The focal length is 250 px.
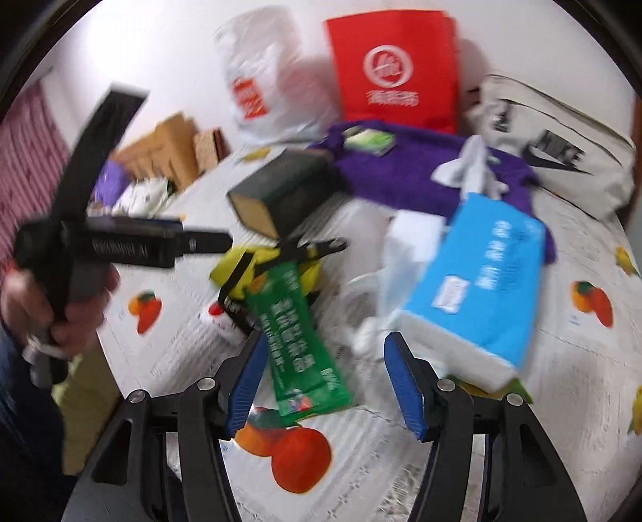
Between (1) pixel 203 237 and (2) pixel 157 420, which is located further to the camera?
(1) pixel 203 237

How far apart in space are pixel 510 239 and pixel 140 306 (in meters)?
0.415

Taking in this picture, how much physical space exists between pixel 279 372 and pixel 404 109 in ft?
1.506

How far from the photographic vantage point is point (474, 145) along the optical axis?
0.219 meters

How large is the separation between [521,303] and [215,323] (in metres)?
0.253

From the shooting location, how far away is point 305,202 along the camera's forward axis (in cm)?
28.9

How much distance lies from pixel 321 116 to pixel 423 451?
1.825 ft

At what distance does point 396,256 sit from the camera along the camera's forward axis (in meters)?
0.193

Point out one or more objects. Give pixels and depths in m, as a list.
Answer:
- green packet (297, 341): 0.178 m
- blue tissue pack (477, 285): 0.138 m

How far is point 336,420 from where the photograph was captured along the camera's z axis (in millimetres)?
154

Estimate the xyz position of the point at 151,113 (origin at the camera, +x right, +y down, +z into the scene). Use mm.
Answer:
(-859, -784, 792)

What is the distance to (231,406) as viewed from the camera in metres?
0.067

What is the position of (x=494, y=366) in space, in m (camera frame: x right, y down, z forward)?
(0.102, 0.056, 0.116)

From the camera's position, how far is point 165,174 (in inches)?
40.00

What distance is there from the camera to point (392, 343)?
105mm

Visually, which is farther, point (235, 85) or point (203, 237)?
point (235, 85)

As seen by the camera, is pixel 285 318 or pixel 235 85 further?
pixel 235 85

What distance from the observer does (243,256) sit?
0.244 metres
